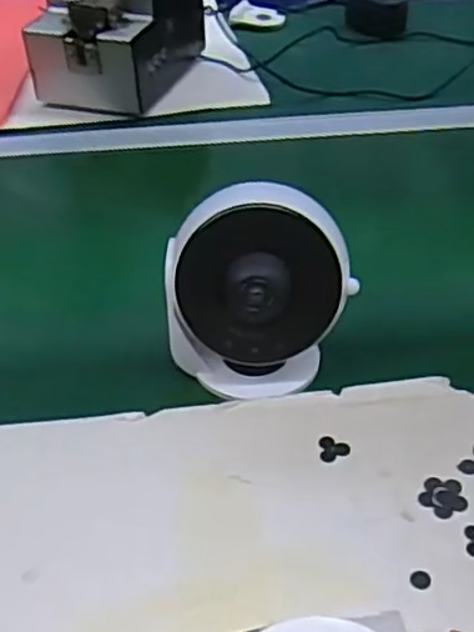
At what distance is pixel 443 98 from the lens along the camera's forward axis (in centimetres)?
84.8

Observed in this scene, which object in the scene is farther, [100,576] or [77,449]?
[77,449]

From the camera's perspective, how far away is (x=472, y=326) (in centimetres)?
132.7

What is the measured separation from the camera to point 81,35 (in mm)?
779

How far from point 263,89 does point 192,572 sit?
0.63 m

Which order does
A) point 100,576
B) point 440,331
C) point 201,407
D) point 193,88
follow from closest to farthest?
point 100,576 → point 201,407 → point 193,88 → point 440,331

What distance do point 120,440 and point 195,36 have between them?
62.0cm

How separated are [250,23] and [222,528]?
80.3 centimetres

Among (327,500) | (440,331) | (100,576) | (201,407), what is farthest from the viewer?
(440,331)

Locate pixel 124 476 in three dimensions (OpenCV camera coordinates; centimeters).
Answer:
(-6.5, 9.2, 42.2)

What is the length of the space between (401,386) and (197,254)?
0.501ft

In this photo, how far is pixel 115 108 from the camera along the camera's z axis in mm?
807

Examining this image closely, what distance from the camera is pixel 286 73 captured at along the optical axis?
2.755ft

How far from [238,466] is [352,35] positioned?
689 millimetres

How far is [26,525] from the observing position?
400 mm

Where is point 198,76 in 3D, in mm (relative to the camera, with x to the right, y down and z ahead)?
(-44, -271, 894)

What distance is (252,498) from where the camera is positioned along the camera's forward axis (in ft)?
1.37

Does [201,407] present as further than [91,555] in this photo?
Yes

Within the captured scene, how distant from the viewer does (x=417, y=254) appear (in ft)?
4.60

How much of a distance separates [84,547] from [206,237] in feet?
0.61

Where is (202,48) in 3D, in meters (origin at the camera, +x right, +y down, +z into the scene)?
(-0.041, -0.314, 0.929)

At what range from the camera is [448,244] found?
1.35 metres

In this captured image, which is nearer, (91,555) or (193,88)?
(91,555)
